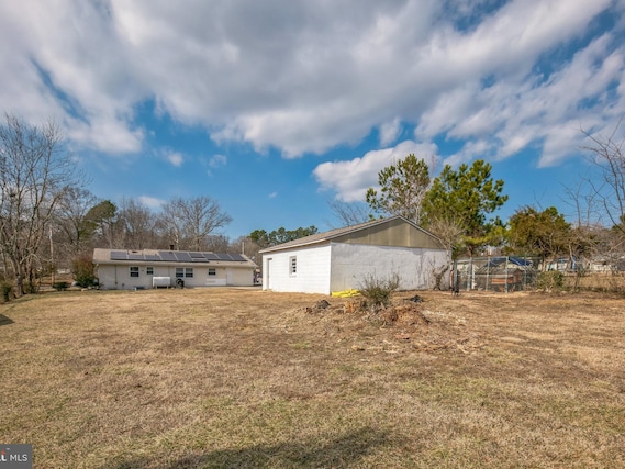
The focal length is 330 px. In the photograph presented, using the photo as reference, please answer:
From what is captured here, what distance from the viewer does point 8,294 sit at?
50.5 feet

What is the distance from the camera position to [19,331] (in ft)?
23.7

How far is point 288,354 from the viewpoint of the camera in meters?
5.17

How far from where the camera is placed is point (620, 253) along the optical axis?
1262cm

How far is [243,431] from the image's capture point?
2.77 meters

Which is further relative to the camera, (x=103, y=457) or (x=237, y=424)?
(x=237, y=424)

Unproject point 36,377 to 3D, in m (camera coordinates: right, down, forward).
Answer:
(-3.42, 1.77, 4.09)

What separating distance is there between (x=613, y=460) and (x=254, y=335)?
5344 millimetres

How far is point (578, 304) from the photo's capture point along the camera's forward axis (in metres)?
10.8

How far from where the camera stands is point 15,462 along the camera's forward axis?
2360mm

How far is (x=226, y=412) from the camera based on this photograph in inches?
123

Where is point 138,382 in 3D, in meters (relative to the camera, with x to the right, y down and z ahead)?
(-2.06, 1.76, 3.93)

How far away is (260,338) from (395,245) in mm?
12054

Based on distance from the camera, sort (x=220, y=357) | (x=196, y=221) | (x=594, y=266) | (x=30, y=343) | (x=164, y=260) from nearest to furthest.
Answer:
(x=220, y=357) < (x=30, y=343) < (x=594, y=266) < (x=164, y=260) < (x=196, y=221)

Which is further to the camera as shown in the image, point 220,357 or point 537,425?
point 220,357

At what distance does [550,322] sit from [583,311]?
2.69m

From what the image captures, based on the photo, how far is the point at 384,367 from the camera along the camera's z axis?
4502 mm

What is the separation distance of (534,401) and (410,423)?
1441 mm

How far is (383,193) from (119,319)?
2201 centimetres

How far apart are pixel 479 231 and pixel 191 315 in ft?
61.5

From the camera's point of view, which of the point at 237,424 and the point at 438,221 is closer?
the point at 237,424

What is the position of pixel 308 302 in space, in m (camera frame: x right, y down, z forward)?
(-0.16, 2.53, 12.34)

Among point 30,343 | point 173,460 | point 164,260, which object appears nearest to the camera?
point 173,460
